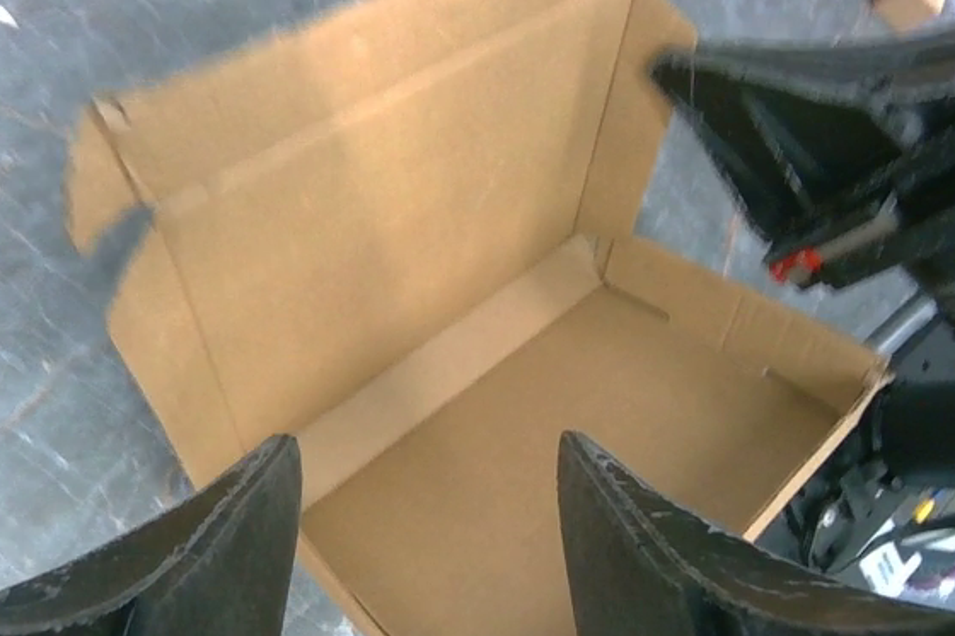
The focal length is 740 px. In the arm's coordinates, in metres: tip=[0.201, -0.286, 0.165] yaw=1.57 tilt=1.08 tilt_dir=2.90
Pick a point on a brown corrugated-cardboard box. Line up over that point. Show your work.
Brown corrugated-cardboard box: pixel (396, 299)
Spot straight below the gripper: (269, 458)
Error right in the picture: about 0.038 m
Error up in the picture: about 0.059 m
Picture right, in the arm's axes = (cos(yaw), sin(yaw)) = (cos(1.57), sin(1.57)) = (0.001, 1.000)
Picture up, in the arm's axes = (-sin(yaw), cos(yaw)) = (-1.000, 0.001)
Move = error right * picture right + error up * picture up = 0.038 * (0.001, 1.000) + 0.059 * (-1.000, 0.001) = (-0.059, 0.038) m
Target = tip + move = (0.201, -0.286) + (-0.059, 0.038) = (0.142, -0.248) m
Distance to move = sqrt((-0.059)^2 + 0.038^2) = 0.070 m
Already lined up (within 0.02 m)? 0.070 >= 0.02, so no
